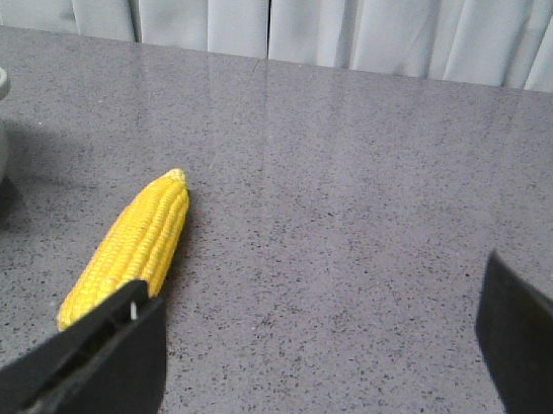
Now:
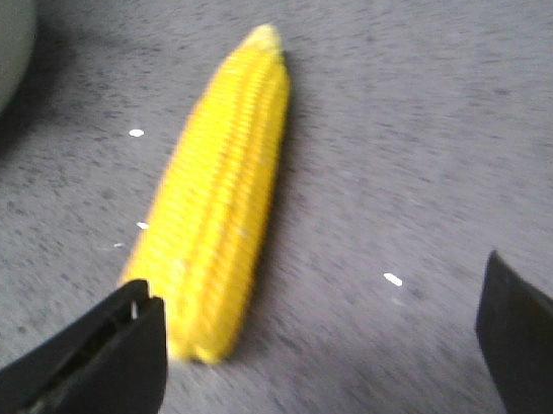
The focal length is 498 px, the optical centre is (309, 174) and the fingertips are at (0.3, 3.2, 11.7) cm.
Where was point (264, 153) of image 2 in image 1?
[170, 233]
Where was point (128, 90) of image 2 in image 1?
[69, 211]
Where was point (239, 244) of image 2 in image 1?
[148, 278]
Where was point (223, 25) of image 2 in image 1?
[145, 174]
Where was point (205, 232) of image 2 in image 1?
[126, 267]
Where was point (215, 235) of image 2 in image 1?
[133, 269]
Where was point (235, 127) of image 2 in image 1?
[152, 215]
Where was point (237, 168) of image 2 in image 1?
[151, 237]
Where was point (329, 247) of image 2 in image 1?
[210, 300]
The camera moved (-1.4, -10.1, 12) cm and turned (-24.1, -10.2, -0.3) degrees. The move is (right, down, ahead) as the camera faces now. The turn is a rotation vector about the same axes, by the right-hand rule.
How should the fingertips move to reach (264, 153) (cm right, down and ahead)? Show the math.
In image 1: (170, 233)
Lens distortion: small
With the camera's turn undone = (170, 233) rotated by (24.1, 10.2, 0.3) degrees = (260, 19)
Parallax in y = 19 - 153 = -134 px
Pixels from centre = 19 - 174 = -155 px
Depth = (focal length × move down - pixels from centre × move ahead) / parallax = (498 × (-10.1) - (-155) × 12) / (-134) = (-5029.8 - (-1860)) / (-134) = -3169.8 / (-134) = 23.7 cm
Right of the camera = (x - centre x) × depth / focal length = (264 - 309) × 23.7 / 498 = -2.1 cm
Down from the camera = (y - centre y) × depth / focal length = (153 - 174) × 23.7 / 498 = -1.0 cm
From the fingertips = (right, down, depth) - fingertips = (-2.1, -1.0, 23.7) - (0.3, 3.2, 11.7) = (-2.4, -4.2, 12.0) cm
Between the fingers? no
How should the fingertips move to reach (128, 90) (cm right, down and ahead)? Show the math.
In image 1: (69, 211)
Lens distortion: small
With the camera's turn undone = (69, 211) rotated by (24.1, 10.2, 0.3) degrees = (162, -3)
Parallax in y = -3 - 90 = -93 px
Pixels from centre = -3 - 174 = -177 px
Depth = (focal length × move down - pixels from centre × move ahead) / parallax = (498 × (-10.1) - (-177) × 12) / (-93) = (-5029.8 - (-2124)) / (-93) = -2905.8 / (-93) = 31.2 cm
Right of the camera = (x - centre x) × depth / focal length = (128 - 309) × 31.2 / 498 = -11.3 cm
Down from the camera = (y - centre y) × depth / focal length = (90 - 174) × 31.2 / 498 = -5.3 cm
From the fingertips = (right, down, depth) - fingertips = (-11.3, -5.3, 31.2) - (0.3, 3.2, 11.7) = (-11.6, -8.5, 19.5) cm
Between the fingers? no
